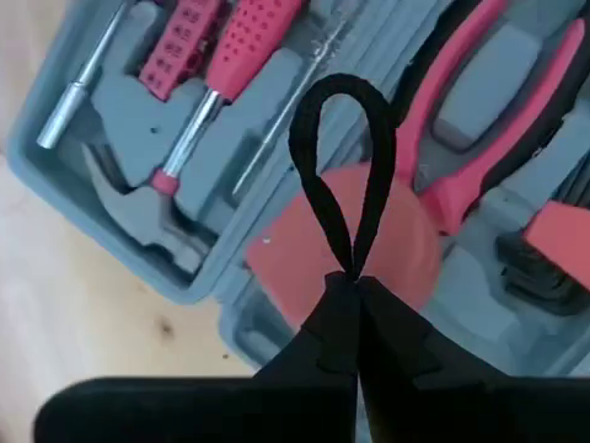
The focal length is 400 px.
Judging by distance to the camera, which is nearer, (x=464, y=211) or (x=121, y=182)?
(x=464, y=211)

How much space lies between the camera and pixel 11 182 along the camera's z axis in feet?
0.762

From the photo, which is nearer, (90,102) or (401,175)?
(401,175)

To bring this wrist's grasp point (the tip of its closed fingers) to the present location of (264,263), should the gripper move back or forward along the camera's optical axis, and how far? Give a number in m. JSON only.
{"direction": "forward", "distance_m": 0.035}

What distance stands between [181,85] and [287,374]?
0.150 meters

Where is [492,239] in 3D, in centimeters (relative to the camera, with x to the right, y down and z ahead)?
(7.7, 0.7, 15.0)

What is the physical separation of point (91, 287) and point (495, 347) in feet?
0.670

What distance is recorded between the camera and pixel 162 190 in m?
0.178

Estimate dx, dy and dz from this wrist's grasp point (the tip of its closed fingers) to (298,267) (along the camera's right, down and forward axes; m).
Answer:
(-0.017, -0.004, 0.030)

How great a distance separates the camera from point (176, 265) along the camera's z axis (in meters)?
0.182

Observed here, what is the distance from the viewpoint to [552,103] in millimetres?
133

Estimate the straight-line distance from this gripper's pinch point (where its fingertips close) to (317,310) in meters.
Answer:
0.032

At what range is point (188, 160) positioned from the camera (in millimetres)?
175

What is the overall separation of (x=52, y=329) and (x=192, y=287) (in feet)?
0.378

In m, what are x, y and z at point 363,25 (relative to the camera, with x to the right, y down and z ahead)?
(0.026, -0.075, 0.151)

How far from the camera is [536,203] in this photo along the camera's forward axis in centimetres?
14.0

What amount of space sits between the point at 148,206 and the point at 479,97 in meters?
0.144

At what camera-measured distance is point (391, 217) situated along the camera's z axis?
127 mm

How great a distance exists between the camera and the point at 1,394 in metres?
0.248

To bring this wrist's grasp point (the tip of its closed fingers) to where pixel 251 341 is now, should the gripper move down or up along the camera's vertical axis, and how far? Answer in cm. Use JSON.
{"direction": "down", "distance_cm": 3.1}

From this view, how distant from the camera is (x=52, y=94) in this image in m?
0.186

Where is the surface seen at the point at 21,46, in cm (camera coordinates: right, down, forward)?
(-14.5, -9.3, 22.3)

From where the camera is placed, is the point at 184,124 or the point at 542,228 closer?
the point at 542,228

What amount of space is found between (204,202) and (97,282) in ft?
0.298

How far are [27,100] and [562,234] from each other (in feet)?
0.756
